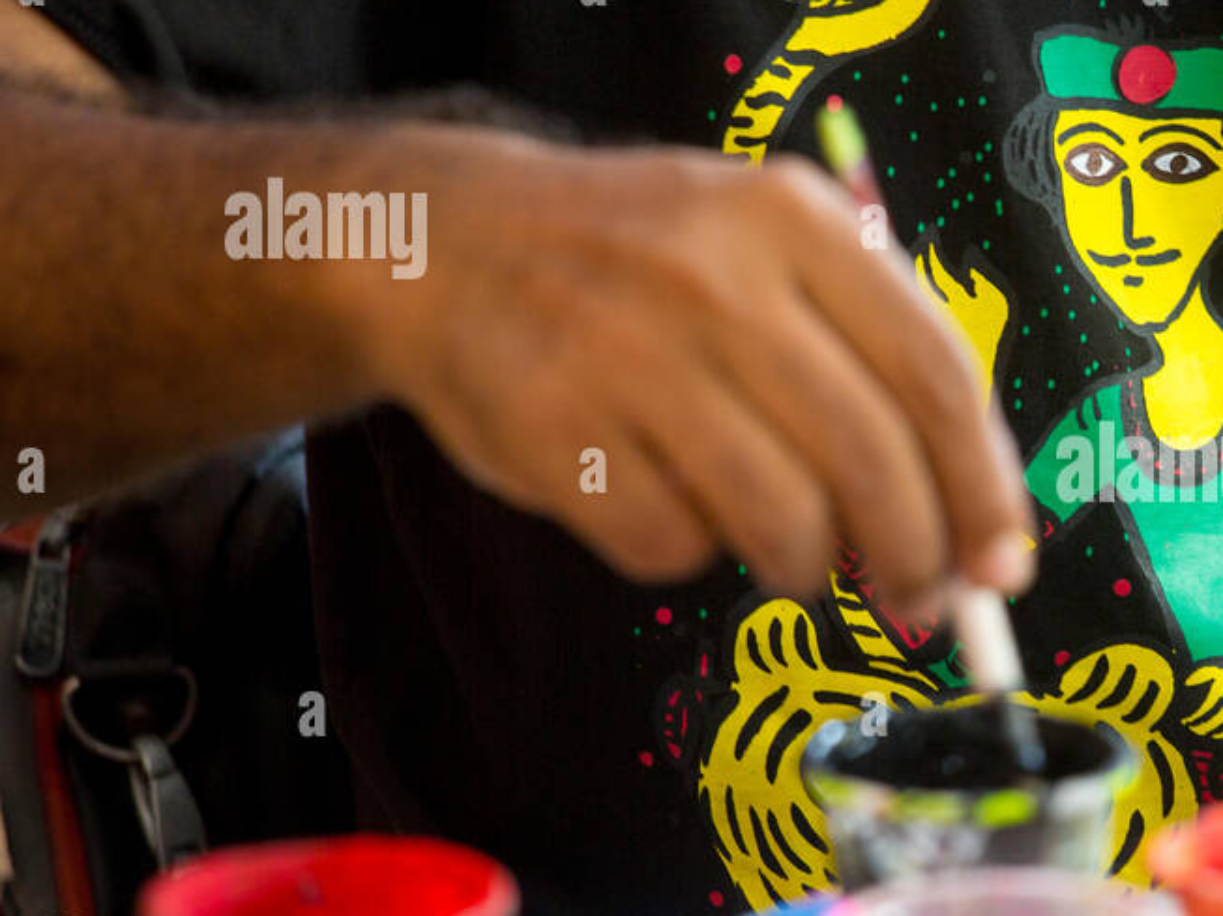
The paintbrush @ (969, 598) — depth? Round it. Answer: ~28in
